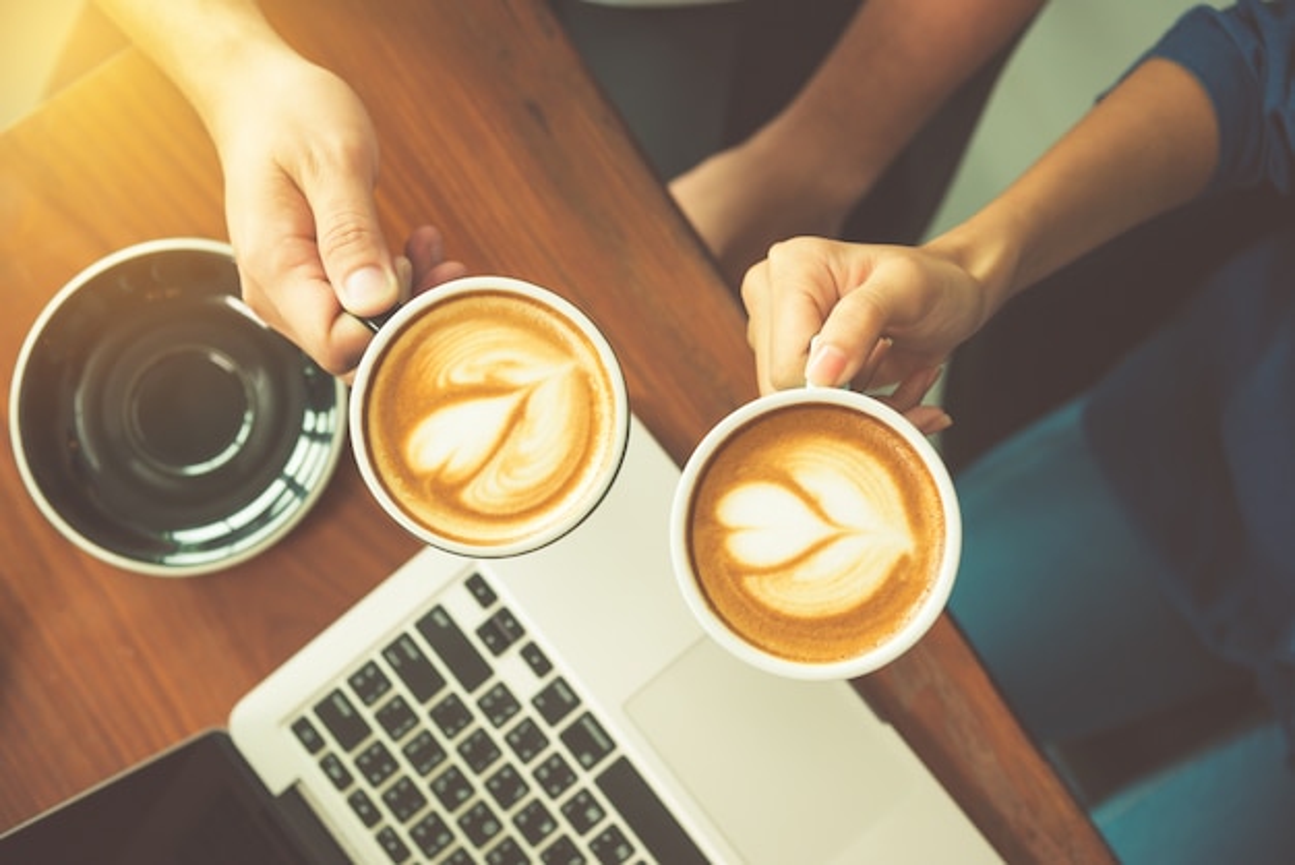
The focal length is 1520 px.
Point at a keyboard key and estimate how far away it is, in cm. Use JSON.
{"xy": [454, 648], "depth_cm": 58.2}
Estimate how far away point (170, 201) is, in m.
0.600
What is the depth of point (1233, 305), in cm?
70.4
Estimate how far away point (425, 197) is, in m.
0.600
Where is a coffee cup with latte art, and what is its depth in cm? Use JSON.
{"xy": [816, 534], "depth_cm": 55.5}
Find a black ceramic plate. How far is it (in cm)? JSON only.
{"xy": [168, 414], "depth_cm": 59.6}
